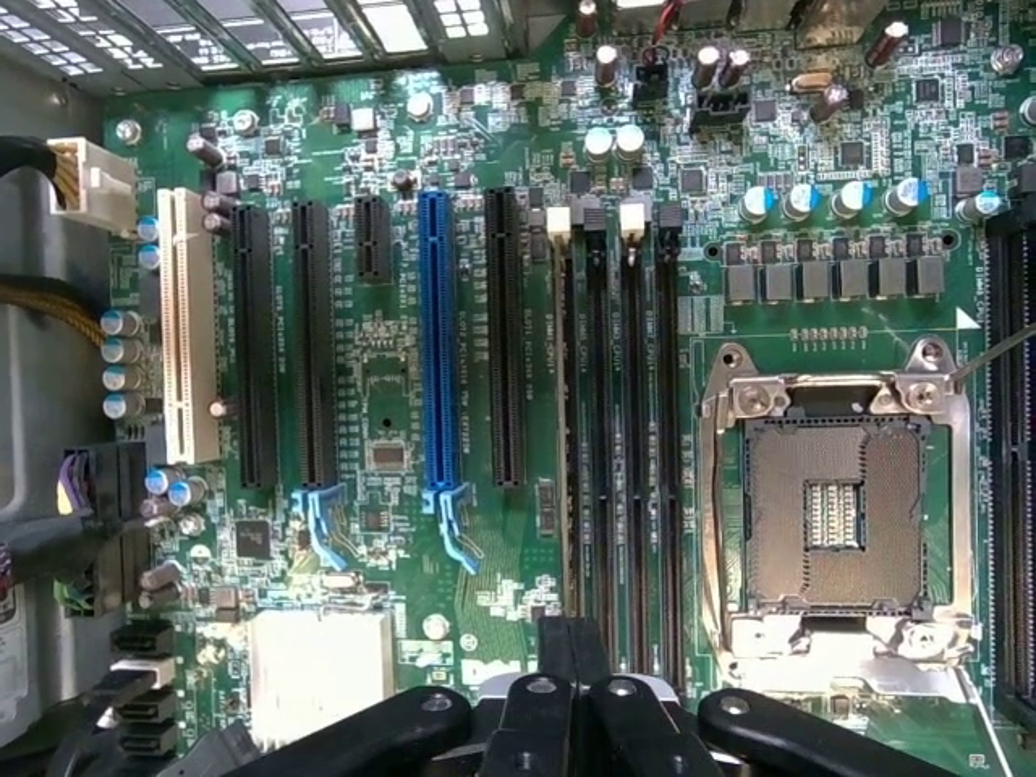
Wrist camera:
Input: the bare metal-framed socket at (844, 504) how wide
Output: About 7.8 cm across.
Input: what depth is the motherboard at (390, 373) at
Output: I'd estimate 20.4 cm.
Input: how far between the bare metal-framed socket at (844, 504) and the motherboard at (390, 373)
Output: Straight line: 14.3 cm.
